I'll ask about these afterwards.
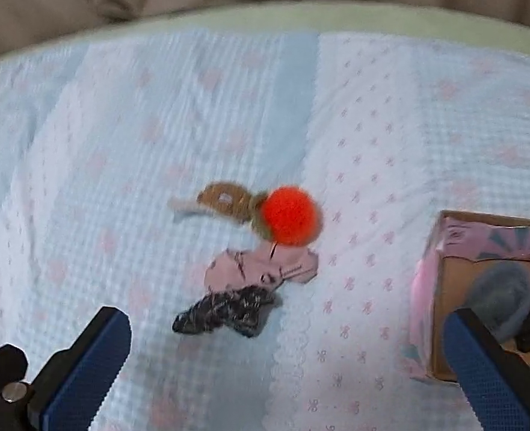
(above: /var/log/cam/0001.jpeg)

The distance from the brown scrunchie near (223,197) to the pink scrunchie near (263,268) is 0.110 m.
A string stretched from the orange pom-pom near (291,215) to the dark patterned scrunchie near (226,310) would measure 0.137 m.
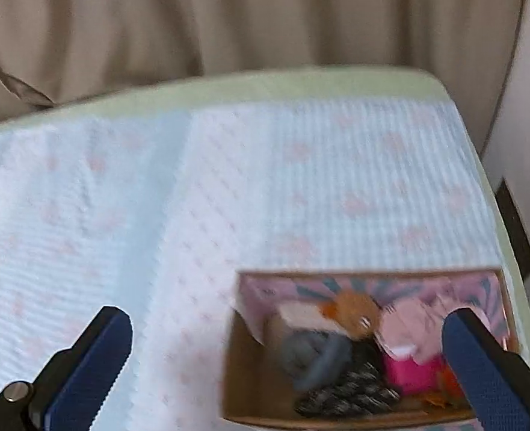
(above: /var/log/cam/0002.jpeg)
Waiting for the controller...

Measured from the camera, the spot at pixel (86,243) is 0.598 m away.
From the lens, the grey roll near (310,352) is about 0.385 m away.
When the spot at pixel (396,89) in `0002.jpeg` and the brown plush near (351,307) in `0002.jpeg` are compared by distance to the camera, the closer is the brown plush near (351,307) in `0002.jpeg`.
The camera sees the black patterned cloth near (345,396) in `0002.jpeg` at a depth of 0.356 m.
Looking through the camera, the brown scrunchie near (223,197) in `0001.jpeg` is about 0.486 m away.
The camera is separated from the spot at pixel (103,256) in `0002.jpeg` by 0.578 m.
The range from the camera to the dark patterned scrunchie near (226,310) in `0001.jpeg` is 0.413 m.
